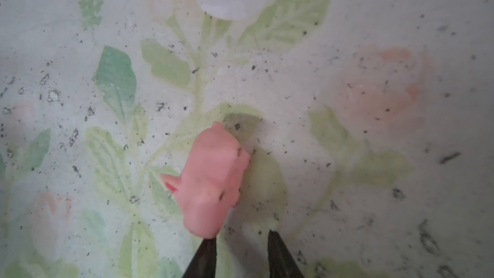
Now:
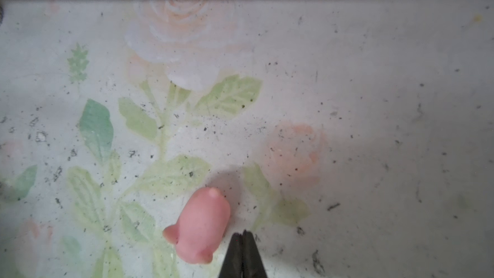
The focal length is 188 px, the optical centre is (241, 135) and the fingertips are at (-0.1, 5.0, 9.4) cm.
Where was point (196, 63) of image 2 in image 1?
out of view
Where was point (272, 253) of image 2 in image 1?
[356, 224]
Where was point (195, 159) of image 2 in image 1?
[241, 107]
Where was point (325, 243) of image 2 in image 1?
[437, 210]
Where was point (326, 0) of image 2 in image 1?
out of view
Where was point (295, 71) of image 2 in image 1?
out of view
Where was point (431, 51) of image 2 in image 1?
out of view
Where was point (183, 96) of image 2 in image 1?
[222, 29]
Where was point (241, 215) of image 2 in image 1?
[309, 177]
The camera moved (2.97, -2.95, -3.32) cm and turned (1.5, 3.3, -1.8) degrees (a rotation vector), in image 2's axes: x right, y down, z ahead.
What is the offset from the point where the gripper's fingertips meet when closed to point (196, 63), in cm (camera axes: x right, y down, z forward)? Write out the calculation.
Same point in image 1: out of view, so can't triangulate
Estimated depth ≈ 15.2 cm
Right of the camera ≈ -3.7 cm
Down from the camera ≈ -5.4 cm
From the fingertips = (right, down, depth) - fingertips = (-3.7, -5.4, 15.2) - (-0.1, 5.0, 9.4) = (-3.6, -10.4, 5.8) cm
Between the fingers? no
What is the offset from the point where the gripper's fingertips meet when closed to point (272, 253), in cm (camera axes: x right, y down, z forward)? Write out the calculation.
Same point in image 1: (356, 224)
Lens distortion: small
With the camera's turn undone = (356, 224) rotated by (-1.5, -3.3, 1.8) degrees = (340, 230)
Disparity in x = 340 - 272 = 68 px
Pixels from centre = 340 - 241 = 99 px
Depth = (focal length * move right - pixels from centre * move ahead) / disparity = (188 * 2.97 - 99 * (-3.32)) / 68 = (558.36 - (-328.68)) / 68 = 887.04 / 68 = 13.0 cm
Right of the camera ≈ 2.1 cm
Down from the camera ≈ 7.6 cm
From the fingertips = (right, down, depth) - fingertips = (2.1, 7.6, 13.0) - (-0.1, 5.0, 9.4) = (2.2, 2.6, 3.6) cm
Between the fingers? no
